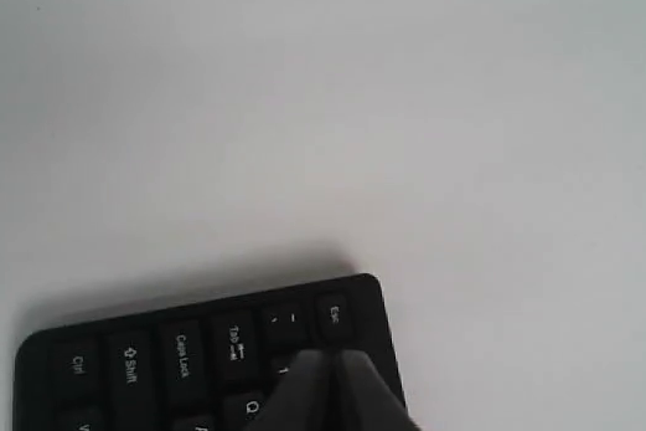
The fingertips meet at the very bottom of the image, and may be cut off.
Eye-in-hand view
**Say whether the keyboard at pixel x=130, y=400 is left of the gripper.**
Yes.

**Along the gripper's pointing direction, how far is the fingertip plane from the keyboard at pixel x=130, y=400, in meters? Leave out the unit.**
0.088

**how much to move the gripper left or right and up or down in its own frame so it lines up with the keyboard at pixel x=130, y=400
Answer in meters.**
left: 0.070, down: 0.051

